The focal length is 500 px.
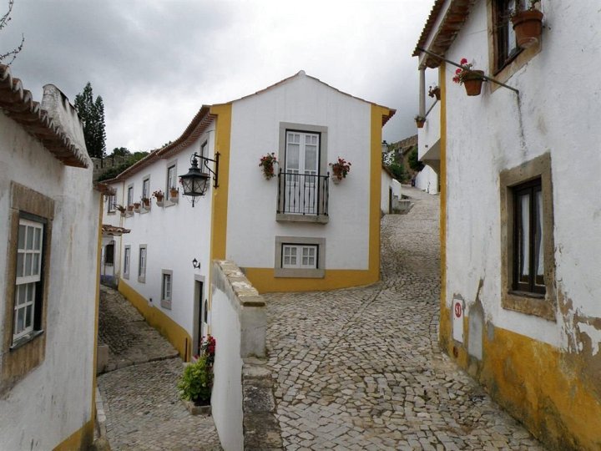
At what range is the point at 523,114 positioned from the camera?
16.3 ft

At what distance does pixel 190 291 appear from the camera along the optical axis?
12609 millimetres

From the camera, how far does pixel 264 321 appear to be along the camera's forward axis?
249 inches

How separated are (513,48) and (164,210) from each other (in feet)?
39.2

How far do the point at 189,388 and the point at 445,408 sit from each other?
5170mm

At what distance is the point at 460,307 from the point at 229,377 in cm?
326

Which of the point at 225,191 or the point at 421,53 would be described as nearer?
the point at 421,53

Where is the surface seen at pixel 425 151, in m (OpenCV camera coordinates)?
(2.28, -1.35, 9.10)

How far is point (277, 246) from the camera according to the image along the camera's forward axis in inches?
445

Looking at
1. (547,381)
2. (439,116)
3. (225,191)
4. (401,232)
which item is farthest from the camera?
(401,232)

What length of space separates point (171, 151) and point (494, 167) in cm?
1061

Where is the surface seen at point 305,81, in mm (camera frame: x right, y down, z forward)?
(107, -3343, 11578)

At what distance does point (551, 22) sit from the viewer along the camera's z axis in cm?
449

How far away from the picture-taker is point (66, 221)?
6363 millimetres

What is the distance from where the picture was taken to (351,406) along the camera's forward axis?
17.9 ft

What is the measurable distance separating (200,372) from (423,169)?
32098 millimetres

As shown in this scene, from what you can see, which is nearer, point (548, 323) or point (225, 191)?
point (548, 323)

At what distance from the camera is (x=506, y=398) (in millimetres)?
5199

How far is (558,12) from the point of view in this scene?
4379mm

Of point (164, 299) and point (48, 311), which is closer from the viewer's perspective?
point (48, 311)

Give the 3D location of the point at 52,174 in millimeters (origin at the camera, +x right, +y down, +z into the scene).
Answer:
(-2820, -583, 5664)

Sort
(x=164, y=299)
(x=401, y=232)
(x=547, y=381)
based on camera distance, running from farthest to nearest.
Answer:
(x=401, y=232), (x=164, y=299), (x=547, y=381)

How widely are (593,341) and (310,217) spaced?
25.8 ft
